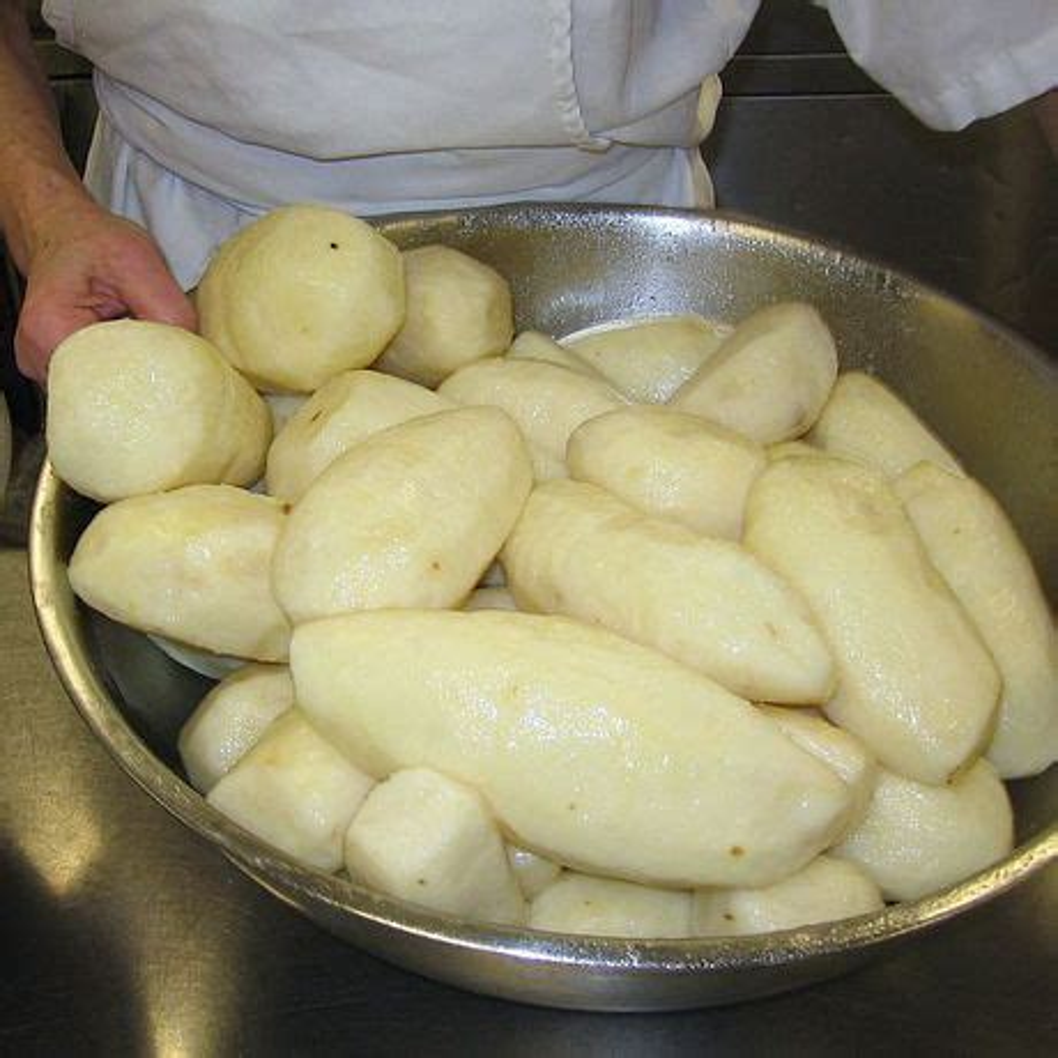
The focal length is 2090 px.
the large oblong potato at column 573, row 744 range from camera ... 66.8 cm
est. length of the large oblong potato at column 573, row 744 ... 18.6 cm
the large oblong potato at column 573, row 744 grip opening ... 7.4 cm
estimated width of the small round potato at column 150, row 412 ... 8.2 cm
